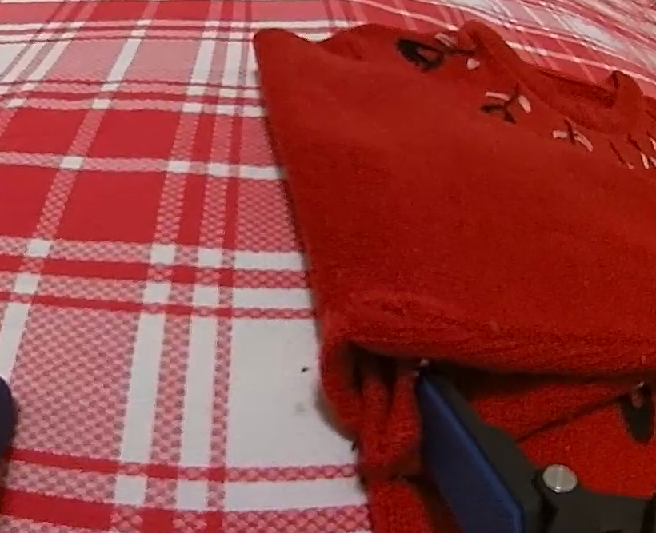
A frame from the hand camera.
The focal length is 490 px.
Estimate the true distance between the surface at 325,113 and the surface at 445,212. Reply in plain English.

The surface at 325,113 and the surface at 445,212 are 0.060 m apart.

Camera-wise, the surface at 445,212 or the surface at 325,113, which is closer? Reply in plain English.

Weighing the surface at 445,212 against the surface at 325,113 for camera distance, the nearer is the surface at 445,212.

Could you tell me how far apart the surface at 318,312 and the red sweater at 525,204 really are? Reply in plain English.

The distance from the surface at 318,312 to the red sweater at 525,204 is 0.080 m.

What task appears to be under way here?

The gripper seems to be handling or folding a red knit garment.

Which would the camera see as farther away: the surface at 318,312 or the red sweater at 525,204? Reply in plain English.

Of the surface at 318,312 and the red sweater at 525,204, the one sitting further away is the red sweater at 525,204.

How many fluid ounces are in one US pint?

16 US fluid ounces

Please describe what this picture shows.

It shows a red knit garment with black and pale decorations near its neckline, folded on a red and white plaid cloth, with a blue and black gripper finger touching it.

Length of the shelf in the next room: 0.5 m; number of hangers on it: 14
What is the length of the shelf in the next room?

0.5 m

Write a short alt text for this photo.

A folded red knit garment lies on a red and white plaid cloth, with part of a gripper at its lower edge.

